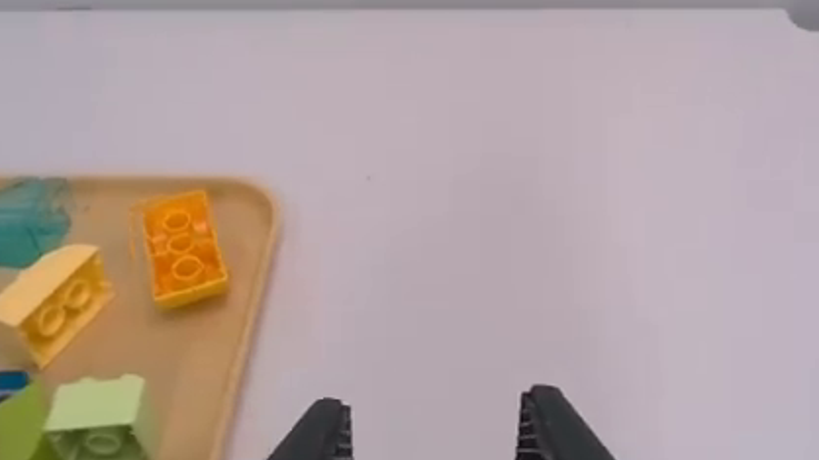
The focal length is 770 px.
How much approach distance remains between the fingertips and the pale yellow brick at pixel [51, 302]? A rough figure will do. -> 8 inches
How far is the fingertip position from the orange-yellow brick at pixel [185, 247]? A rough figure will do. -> 11 inches
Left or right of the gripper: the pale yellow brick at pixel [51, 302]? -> Left
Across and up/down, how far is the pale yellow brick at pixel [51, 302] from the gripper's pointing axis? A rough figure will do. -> 6 inches left, 5 inches down
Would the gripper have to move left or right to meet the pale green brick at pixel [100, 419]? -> Left
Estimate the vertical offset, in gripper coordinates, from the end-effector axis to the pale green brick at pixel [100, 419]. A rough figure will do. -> 5 inches down
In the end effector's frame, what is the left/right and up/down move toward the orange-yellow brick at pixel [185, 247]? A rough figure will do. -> 5 inches left, 5 inches down
